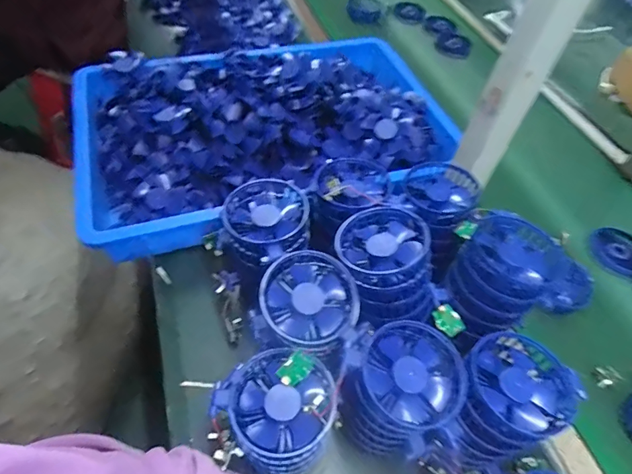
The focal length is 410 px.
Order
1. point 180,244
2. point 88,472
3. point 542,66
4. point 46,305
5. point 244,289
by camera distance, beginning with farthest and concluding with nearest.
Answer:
point 46,305 > point 180,244 > point 244,289 > point 542,66 > point 88,472

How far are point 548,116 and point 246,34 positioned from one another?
27.25 inches

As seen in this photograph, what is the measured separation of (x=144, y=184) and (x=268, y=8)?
0.609 meters

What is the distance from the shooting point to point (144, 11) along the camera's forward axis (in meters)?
0.945

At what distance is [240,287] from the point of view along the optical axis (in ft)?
1.642

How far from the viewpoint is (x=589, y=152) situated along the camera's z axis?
908mm

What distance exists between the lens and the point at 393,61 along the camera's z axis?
785 millimetres

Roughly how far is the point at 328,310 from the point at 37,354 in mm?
779

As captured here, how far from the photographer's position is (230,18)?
88.8 centimetres

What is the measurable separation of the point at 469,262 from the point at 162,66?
546mm

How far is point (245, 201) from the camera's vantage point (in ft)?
1.534

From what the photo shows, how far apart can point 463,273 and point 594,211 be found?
0.666 meters

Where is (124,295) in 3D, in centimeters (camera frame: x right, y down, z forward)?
(-45.6, 13.9, 98.6)

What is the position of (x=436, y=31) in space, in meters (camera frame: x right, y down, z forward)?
(0.306, -0.520, 1.049)

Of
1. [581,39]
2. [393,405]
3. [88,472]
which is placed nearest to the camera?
[88,472]

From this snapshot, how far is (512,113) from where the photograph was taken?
450mm

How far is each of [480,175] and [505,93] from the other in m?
0.101

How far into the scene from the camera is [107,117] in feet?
1.881

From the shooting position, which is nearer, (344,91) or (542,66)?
(542,66)

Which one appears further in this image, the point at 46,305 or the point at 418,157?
the point at 46,305

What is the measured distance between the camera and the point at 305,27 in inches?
36.81

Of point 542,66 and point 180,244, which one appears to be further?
point 180,244

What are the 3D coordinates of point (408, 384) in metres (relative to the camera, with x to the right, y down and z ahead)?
(0.078, 0.125, 0.351)
